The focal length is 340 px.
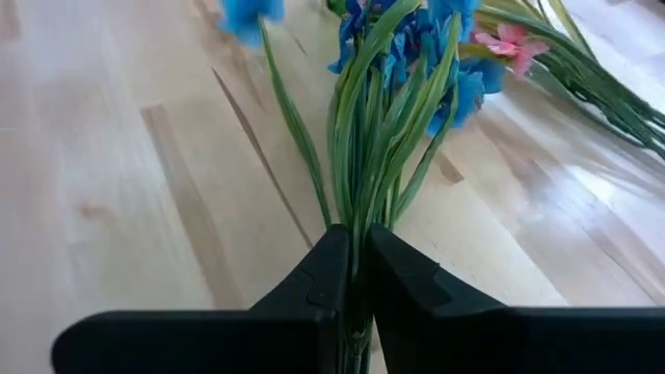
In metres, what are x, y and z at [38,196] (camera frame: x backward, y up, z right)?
(-0.149, -0.006, -0.130)

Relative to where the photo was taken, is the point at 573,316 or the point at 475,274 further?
the point at 475,274

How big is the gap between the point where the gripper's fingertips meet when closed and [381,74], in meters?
0.063

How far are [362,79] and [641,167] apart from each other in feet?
0.597

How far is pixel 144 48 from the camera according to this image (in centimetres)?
20.2

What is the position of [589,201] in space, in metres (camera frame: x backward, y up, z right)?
(-0.177, -0.009, 0.137)

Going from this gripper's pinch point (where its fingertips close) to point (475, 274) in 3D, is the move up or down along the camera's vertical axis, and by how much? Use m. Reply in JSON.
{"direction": "down", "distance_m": 0.022}

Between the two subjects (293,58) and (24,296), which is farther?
(293,58)

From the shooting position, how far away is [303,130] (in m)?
0.181

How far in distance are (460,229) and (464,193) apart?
20mm

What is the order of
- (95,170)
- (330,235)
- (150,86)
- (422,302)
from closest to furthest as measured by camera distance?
(422,302)
(330,235)
(95,170)
(150,86)

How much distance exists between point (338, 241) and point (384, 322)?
0.075 feet

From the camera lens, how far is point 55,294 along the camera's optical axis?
5.12 inches

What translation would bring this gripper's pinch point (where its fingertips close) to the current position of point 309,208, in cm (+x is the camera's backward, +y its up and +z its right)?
(-5.0, 0.7, -2.0)

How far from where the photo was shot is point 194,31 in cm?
21.4

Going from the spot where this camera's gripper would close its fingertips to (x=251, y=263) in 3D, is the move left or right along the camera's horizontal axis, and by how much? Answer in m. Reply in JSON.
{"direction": "left", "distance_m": 0.044}

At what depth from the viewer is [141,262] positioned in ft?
0.457

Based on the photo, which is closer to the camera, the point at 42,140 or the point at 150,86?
the point at 42,140

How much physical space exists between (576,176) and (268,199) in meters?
0.166

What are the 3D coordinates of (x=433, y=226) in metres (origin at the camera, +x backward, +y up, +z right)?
(-0.160, -0.021, 0.049)

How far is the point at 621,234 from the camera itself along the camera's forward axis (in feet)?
0.551

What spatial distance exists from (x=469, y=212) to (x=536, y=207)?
0.123ft

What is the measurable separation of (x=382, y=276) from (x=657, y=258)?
0.168 metres

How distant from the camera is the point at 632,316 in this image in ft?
0.115

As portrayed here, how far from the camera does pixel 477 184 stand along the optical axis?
0.175m

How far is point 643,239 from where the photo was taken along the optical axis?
16.8 centimetres

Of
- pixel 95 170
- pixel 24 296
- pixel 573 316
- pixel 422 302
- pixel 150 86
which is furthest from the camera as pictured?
pixel 150 86
